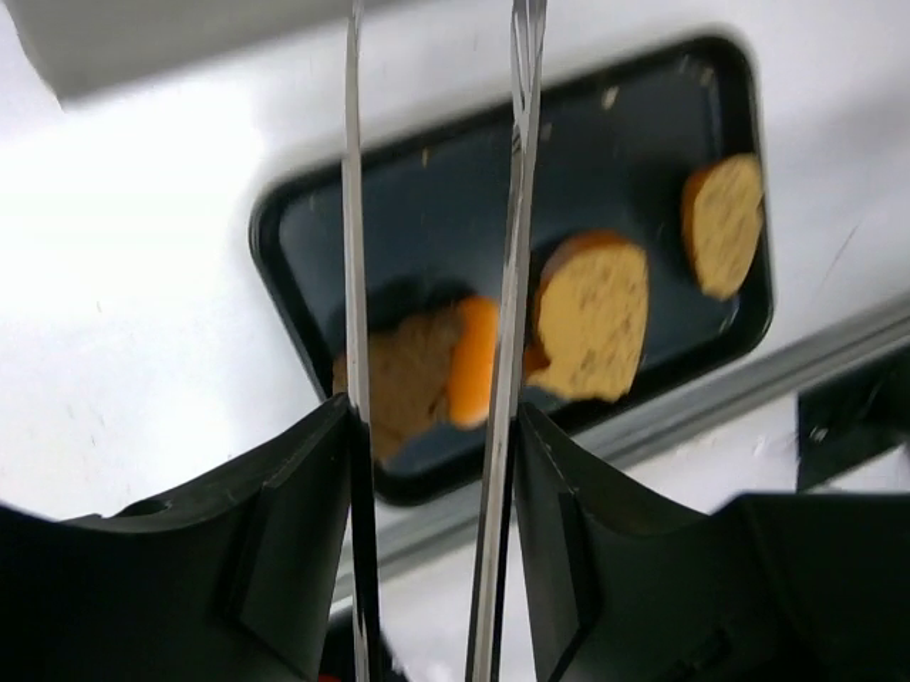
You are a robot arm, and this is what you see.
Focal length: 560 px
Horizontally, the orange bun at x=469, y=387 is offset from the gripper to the right.
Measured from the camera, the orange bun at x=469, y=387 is 13.8 inches away.
